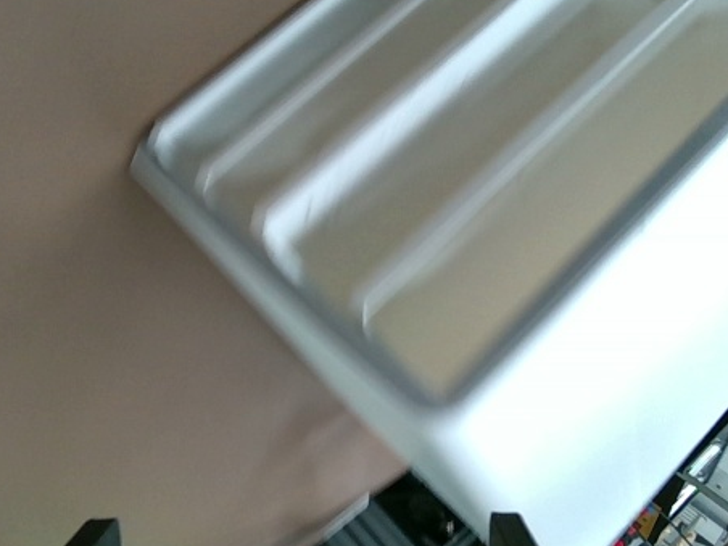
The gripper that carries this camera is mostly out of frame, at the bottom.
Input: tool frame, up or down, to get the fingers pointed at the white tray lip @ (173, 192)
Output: up
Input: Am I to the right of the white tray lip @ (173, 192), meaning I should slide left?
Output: yes
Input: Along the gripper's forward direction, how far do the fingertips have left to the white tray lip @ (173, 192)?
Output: 0.200 meters
